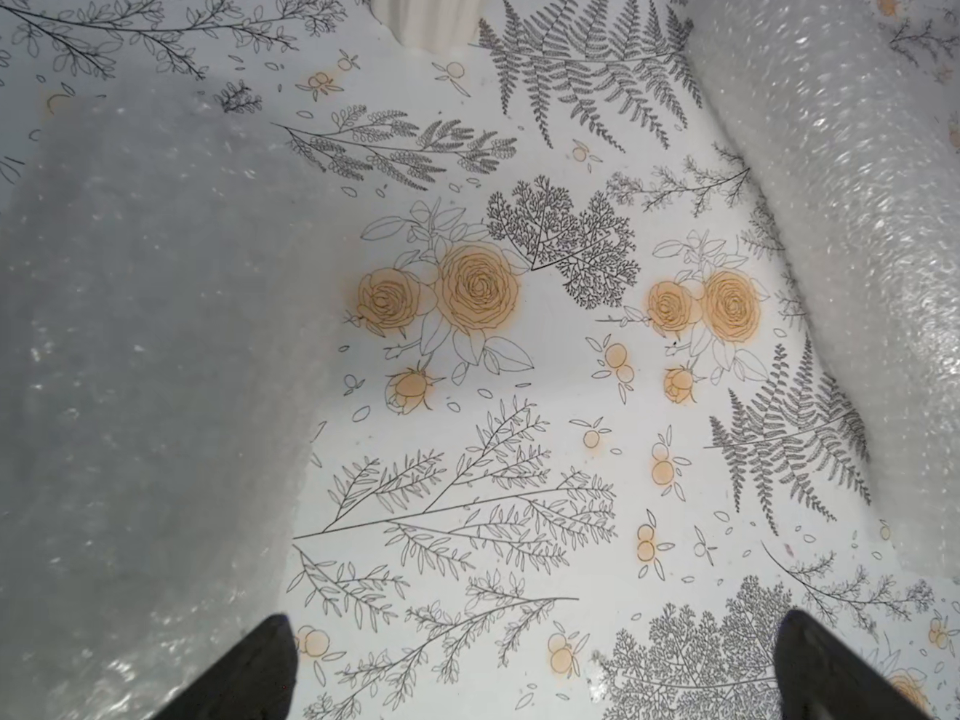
[request] How far left/right must the TCP travel to sit in line with the whitish bubble wrap roll @ x=932, y=339 in m? Use signs: + is right.
[reply] 0.191
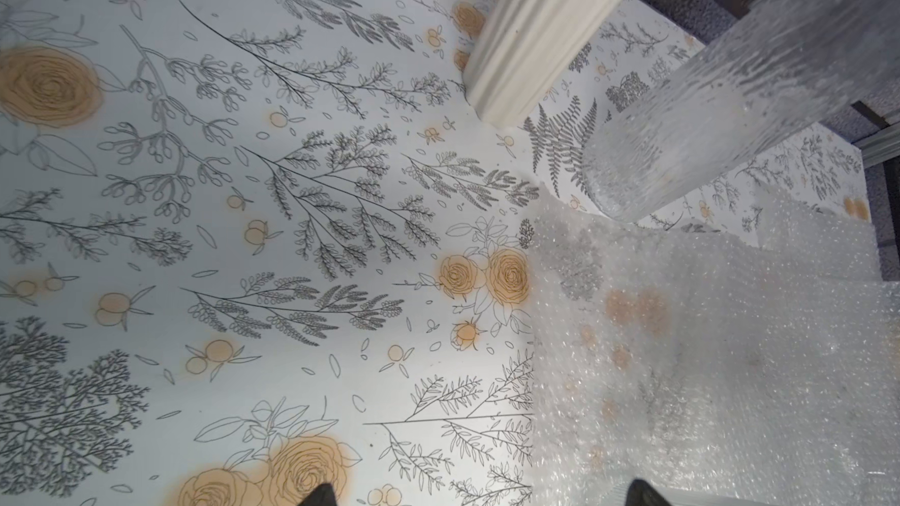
[request] How far left/right must the TCP travel to sit in line with the bubble wrap @ x=731, y=364 in m? Use signs: + is right.
[reply] 0.250
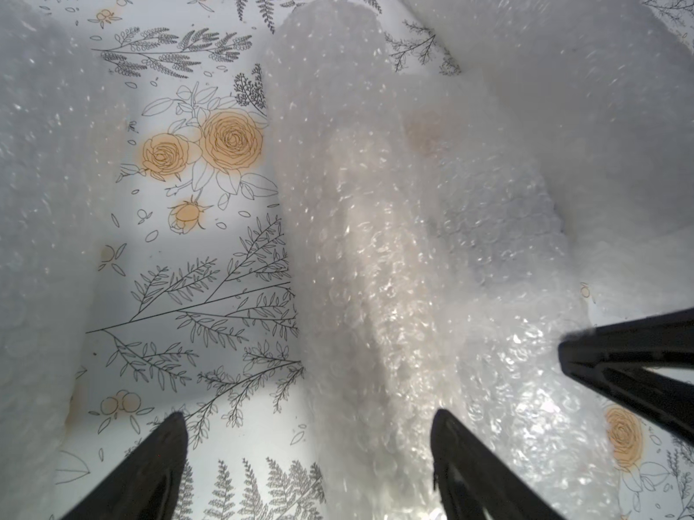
[request] How far left/right must the TCP travel to sit in line with the bubble wrap @ x=1, y=127 in m? Use signs: + is right.
[reply] -0.109
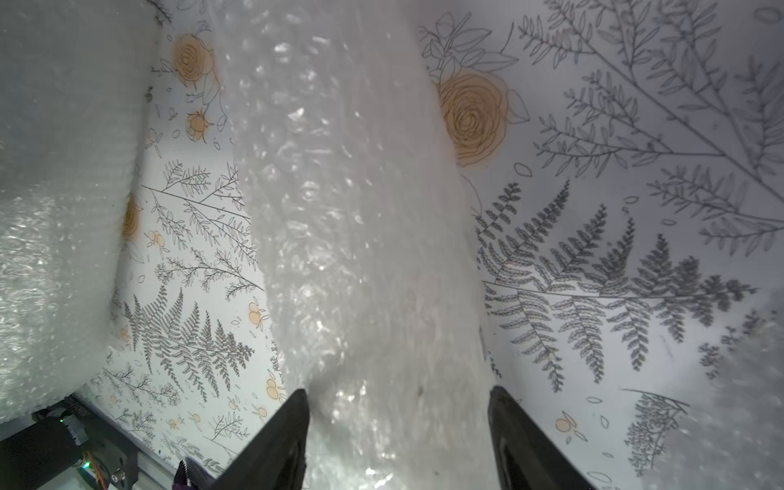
[request] How far left/right must the TCP travel to sit in line with the bubble wrap @ x=77, y=48 in m? Use signs: + is right.
[reply] -0.177
